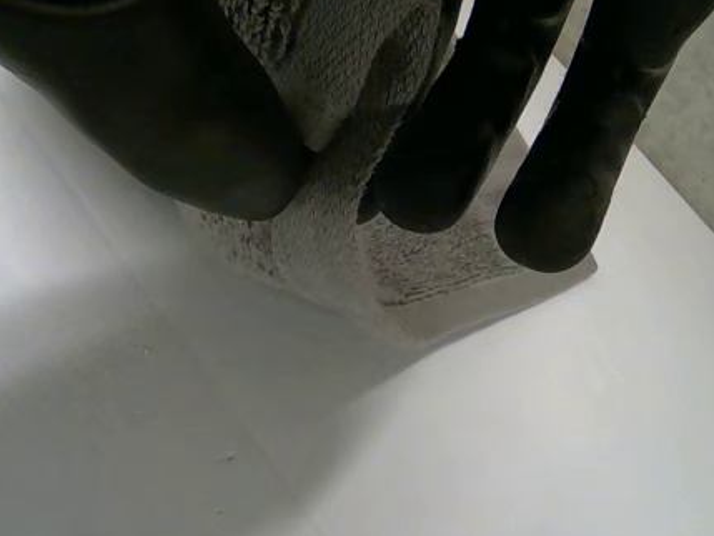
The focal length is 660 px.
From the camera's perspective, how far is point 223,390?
0.197 m

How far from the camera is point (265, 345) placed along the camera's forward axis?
0.713 ft

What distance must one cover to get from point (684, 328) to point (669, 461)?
0.438ft

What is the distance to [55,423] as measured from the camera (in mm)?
161

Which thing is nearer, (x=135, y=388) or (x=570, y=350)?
(x=135, y=388)

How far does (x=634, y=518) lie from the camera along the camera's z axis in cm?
28.0

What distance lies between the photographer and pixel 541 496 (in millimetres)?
254

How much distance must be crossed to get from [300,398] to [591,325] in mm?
205

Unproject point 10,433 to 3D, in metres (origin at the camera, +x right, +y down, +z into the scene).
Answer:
(-0.083, 0.040, 0.154)

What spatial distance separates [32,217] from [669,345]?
359 mm

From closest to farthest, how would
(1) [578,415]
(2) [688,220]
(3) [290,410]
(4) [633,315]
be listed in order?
(3) [290,410], (1) [578,415], (4) [633,315], (2) [688,220]

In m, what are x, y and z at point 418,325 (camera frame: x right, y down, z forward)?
(0.025, 0.023, 0.269)

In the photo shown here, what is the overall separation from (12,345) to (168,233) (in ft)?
0.222

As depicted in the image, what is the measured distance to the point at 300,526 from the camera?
18.6cm

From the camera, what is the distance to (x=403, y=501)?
213 millimetres

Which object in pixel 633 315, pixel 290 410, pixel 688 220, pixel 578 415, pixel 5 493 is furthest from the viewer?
pixel 688 220

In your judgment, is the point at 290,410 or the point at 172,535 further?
the point at 290,410

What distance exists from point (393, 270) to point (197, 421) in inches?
4.65

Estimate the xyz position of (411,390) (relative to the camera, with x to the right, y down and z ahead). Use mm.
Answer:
(20, 46, 247)

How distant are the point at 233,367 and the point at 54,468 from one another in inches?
2.47

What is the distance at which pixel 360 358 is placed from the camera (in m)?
0.241

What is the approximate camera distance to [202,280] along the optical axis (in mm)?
217

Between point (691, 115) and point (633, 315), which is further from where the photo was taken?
point (691, 115)
